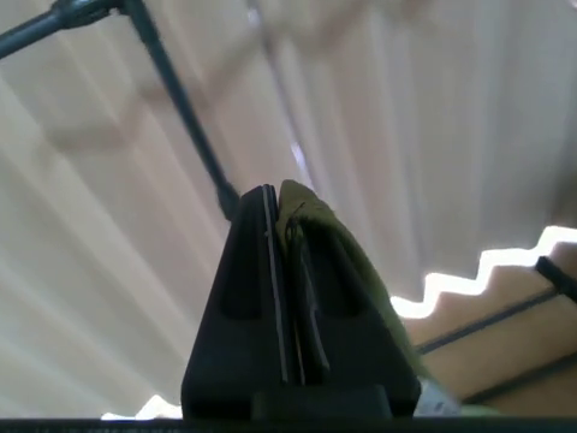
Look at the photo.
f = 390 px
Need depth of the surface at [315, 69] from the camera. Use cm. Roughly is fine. about 71 cm
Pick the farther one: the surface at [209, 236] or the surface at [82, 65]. the surface at [209, 236]
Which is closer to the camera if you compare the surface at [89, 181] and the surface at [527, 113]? the surface at [89, 181]
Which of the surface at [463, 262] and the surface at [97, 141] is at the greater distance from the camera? the surface at [463, 262]
